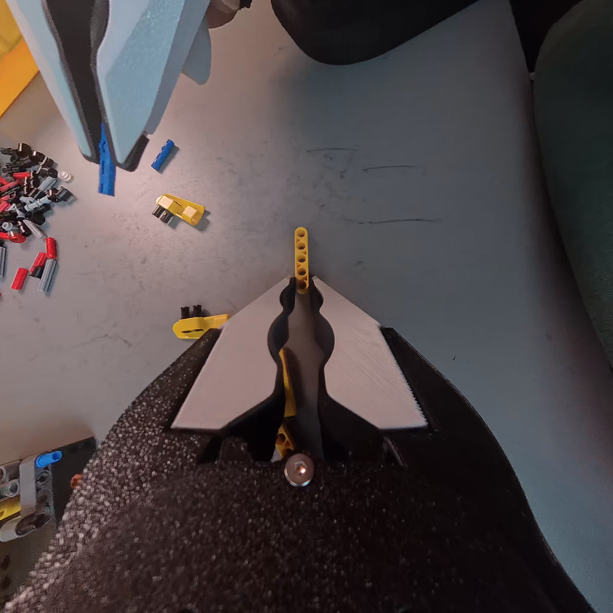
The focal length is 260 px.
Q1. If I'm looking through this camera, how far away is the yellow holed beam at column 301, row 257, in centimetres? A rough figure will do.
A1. 15 cm.

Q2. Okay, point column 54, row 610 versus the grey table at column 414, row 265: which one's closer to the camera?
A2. Point column 54, row 610.

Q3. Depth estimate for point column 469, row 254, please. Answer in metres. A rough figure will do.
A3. 0.15 m.

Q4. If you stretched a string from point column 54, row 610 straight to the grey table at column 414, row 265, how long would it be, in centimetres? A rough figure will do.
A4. 16 cm.

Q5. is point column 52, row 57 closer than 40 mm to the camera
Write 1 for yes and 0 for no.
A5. 0

